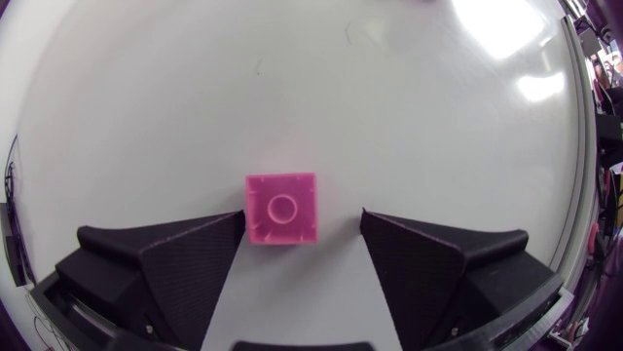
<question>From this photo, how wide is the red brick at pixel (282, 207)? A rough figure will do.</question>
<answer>Looks like 3 cm.</answer>
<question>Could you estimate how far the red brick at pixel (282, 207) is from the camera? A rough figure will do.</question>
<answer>I'd say 10 cm.</answer>
